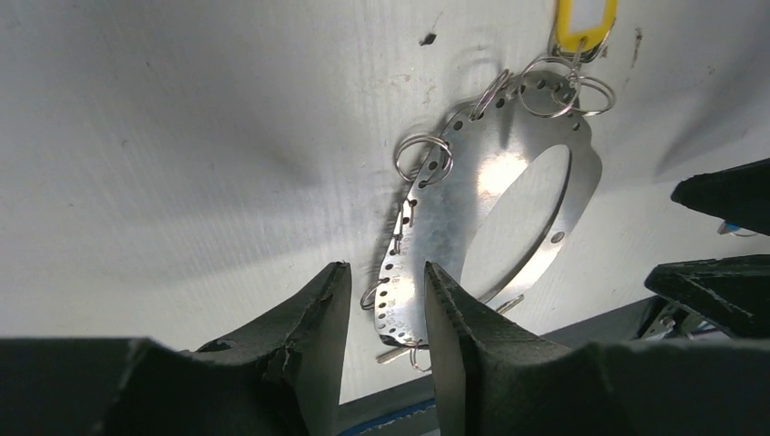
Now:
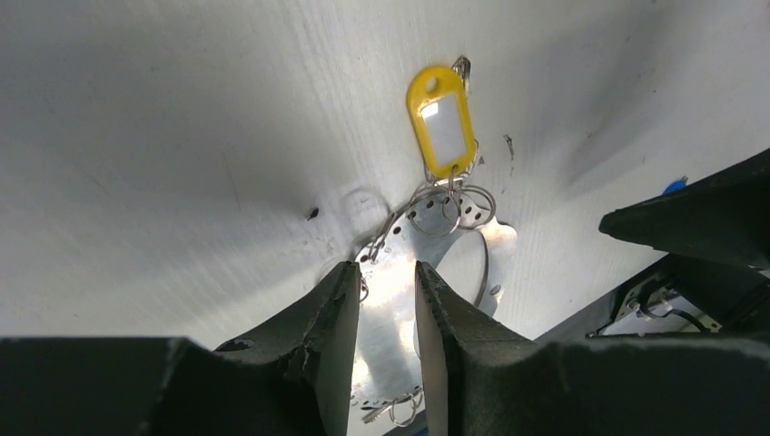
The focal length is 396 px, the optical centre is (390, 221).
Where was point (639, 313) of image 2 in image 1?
[671, 334]
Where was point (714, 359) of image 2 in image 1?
on the gripper
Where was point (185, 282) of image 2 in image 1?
[271, 72]
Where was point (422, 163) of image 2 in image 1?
[552, 25]
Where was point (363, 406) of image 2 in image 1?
[388, 336]
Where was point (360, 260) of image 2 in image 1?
[450, 130]
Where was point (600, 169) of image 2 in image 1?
[702, 125]
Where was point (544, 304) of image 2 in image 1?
[590, 283]
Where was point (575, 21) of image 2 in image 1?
out of view
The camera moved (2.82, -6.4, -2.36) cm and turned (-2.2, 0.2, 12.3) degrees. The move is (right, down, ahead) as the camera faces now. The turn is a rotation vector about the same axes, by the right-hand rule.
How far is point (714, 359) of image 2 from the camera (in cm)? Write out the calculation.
Match in image 1: it moves with the camera, so can't triangulate
Estimated depth ~ 3.3 cm
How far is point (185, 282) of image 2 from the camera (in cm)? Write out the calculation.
Match in image 1: (271, 72)
Lens distortion: small
Corrected for the turn = (271, 72) rotated by (2.2, -0.2, -12.3) degrees = (237, 84)
Shift in y = 84 - 282 = -198 px
Pixels from centre = 84 - 221 = -137 px
Depth = (focal length * move down - pixels from centre * move ahead) / shift = (396 * (-6.4) - (-137) * (-2.36)) / (-198) = (-2534.4 - 323.32) / (-198) = -2857.72 / (-198) = 14.4 cm
